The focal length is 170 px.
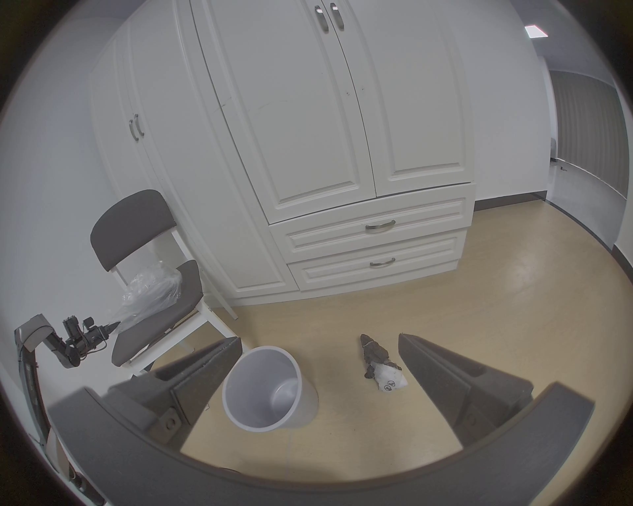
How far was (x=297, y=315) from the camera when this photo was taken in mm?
809

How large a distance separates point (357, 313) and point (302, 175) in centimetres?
59.9

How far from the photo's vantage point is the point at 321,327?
2.343 feet

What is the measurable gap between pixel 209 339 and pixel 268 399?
20.71 inches

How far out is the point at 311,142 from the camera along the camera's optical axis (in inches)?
18.01

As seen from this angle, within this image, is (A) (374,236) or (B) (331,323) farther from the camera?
(B) (331,323)

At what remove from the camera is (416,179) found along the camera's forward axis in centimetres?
49.6

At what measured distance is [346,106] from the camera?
39.1 cm

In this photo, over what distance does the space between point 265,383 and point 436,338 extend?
63.1 centimetres

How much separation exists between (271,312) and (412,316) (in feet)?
2.246

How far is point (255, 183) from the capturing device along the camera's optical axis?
1.760 ft

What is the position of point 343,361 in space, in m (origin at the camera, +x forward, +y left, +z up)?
(0.564, -0.099, -0.397)

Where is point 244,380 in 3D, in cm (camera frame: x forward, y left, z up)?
(41.7, 21.9, -38.1)

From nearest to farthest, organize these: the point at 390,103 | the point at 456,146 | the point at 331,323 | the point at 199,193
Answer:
the point at 390,103 → the point at 456,146 → the point at 199,193 → the point at 331,323

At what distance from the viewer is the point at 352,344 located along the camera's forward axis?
0.610 m

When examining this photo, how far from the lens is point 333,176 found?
0.515 metres

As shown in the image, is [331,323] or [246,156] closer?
[246,156]

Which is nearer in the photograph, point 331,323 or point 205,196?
point 205,196

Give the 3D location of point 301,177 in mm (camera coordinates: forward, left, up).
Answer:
(523, 49, 247)

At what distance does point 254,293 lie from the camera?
0.863 m

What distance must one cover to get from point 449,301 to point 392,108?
75.4 centimetres

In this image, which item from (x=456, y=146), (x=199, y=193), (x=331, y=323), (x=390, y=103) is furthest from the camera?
(x=331, y=323)

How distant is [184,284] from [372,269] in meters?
0.726
